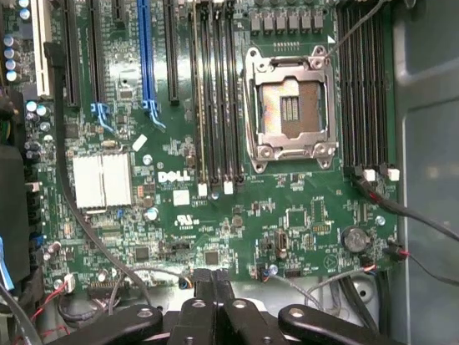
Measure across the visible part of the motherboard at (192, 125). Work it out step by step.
True size: about 31.3 cm
Endpoints: (26, 133), (393, 116)
Size in pixels = sqrt((393 - 26)^2 + (133 - 116)^2) = 367 px
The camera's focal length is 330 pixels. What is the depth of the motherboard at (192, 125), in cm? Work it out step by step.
Depth = focal length * true size / size in pixels = 330 * 31.3 / 367 = 28.1 cm
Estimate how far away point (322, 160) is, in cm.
28.1
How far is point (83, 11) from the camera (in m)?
0.270
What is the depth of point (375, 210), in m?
0.285
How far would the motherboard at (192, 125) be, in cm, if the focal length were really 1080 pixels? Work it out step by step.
Depth = focal length * true size / size in pixels = 1080 * 31.3 / 367 = 92.1 cm
